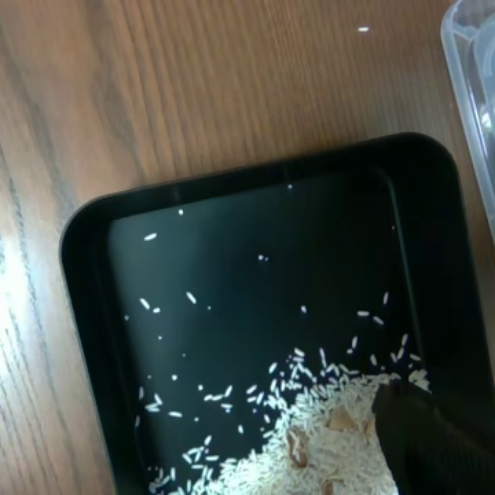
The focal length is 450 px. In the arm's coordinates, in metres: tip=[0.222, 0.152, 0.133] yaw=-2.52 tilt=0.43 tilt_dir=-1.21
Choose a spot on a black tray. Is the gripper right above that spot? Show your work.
Black tray: pixel (348, 213)
Going straight down, the gripper lands at: (149, 300)
Offset right in the image: about 0.109 m
Offset up in the image: about 0.047 m
Image right, in the arm's axes = (cos(yaw), sin(yaw)) = (cos(-2.52), sin(-2.52)) = (-0.813, -0.582)
Image up, in the arm's axes = (-sin(yaw), cos(yaw)) = (0.582, -0.813)
Move = offset right * image right + offset up * image up = 0.109 * (-0.813, -0.582) + 0.047 * (0.582, -0.813) = (-0.061, -0.102) m
Goal = tip + move = (0.222, 0.152) + (-0.061, -0.102) = (0.161, 0.050) m
Distance to move = sqrt((-0.061)^2 + (-0.102)^2) = 0.119 m
Lined up (within 0.02 m)? 0.119 >= 0.02, so no
